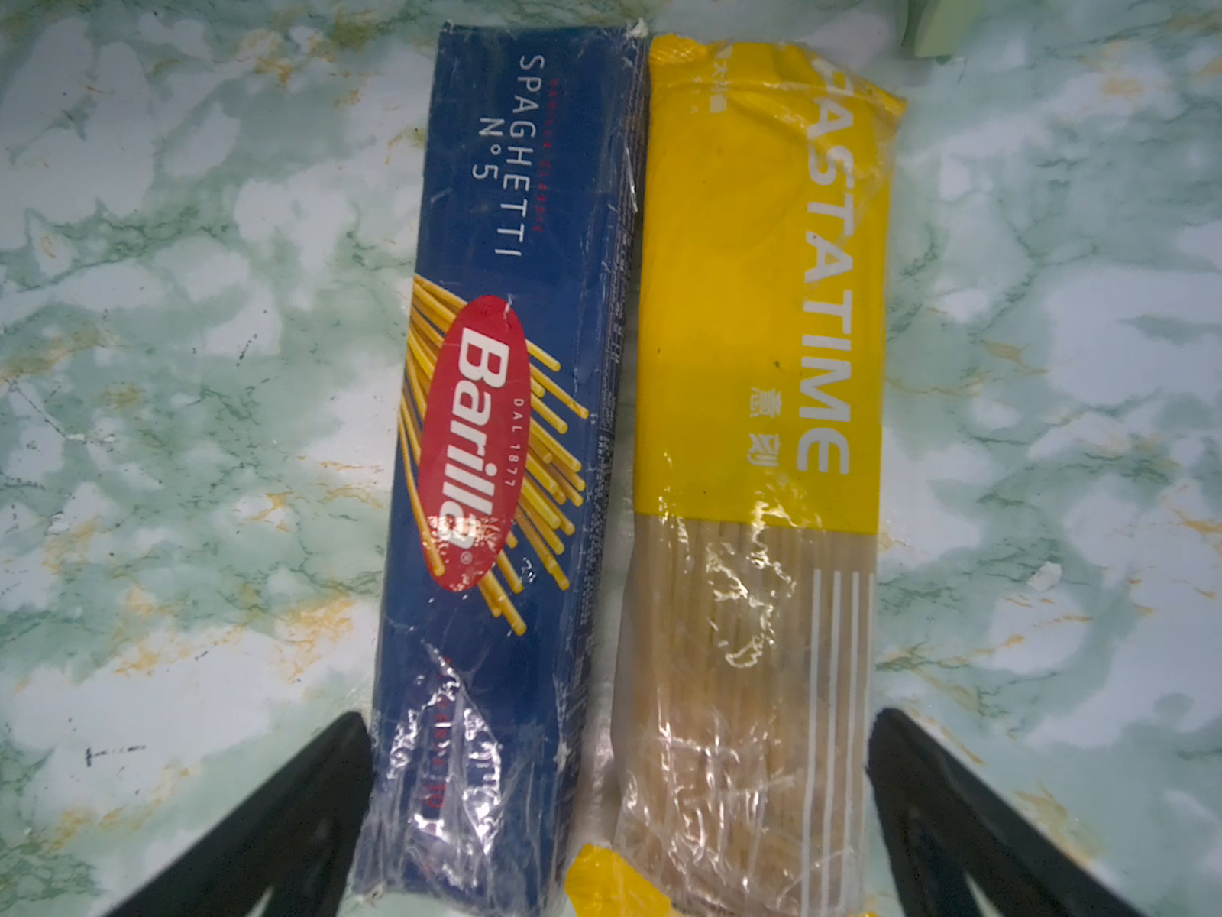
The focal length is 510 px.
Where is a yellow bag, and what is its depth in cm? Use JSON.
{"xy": [756, 318], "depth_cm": 15.6}
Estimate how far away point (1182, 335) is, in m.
0.168
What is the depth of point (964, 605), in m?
0.170
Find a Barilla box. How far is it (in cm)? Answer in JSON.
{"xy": [503, 397], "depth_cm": 15.5}
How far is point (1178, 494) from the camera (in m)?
0.164
